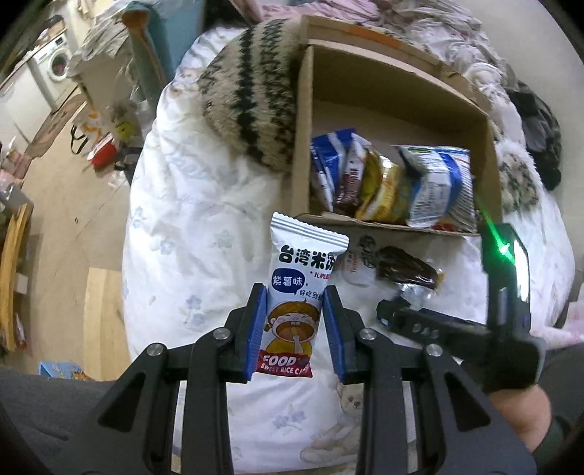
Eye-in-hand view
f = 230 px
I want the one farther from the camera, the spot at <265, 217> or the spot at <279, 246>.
spot at <265, 217>
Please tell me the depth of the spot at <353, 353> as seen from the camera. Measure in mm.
70
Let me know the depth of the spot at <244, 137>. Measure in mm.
245
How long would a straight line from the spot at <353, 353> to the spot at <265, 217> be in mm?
197
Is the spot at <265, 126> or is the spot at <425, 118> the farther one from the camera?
spot at <425, 118>
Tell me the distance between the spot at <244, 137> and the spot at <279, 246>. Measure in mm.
186
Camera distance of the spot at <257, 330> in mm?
90
